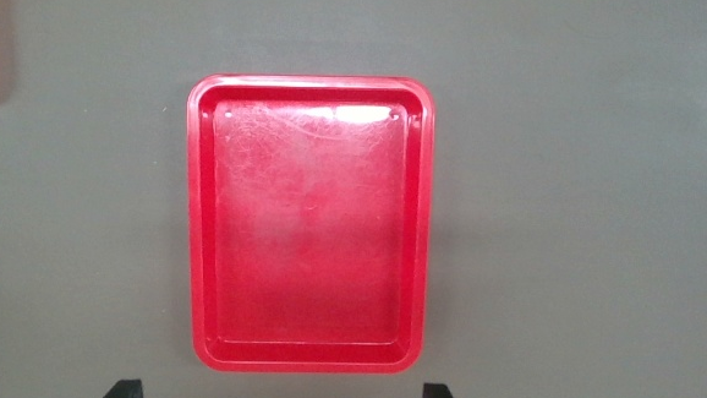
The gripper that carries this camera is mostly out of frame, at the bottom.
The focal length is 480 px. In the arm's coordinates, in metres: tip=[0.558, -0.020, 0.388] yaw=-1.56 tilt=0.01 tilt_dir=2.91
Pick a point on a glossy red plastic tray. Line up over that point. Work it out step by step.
Glossy red plastic tray: at (311, 167)
Where the gripper would land: (306, 231)
Gap right in the picture ~ 0.006 m
Gap up in the picture ~ 0.073 m
Picture right, in the arm's axes = (cos(yaw), sin(yaw)) = (cos(-1.56), sin(-1.56)) = (0.011, -1.000)
Picture up, in the arm's axes = (-sin(yaw), cos(yaw)) = (1.000, 0.011)
Move = gap right * picture right + gap up * picture up = 0.006 * (0.011, -1.000) + 0.073 * (1.000, 0.011) = (0.073, -0.005) m
Goal = tip + move = (0.558, -0.020) + (0.073, -0.005) = (0.631, -0.025) m
Distance to move = sqrt(0.073**2 + (-0.005)**2) = 0.073 m
Lined up before the move (within 0.02 m)? 0.073 >= 0.02, so no
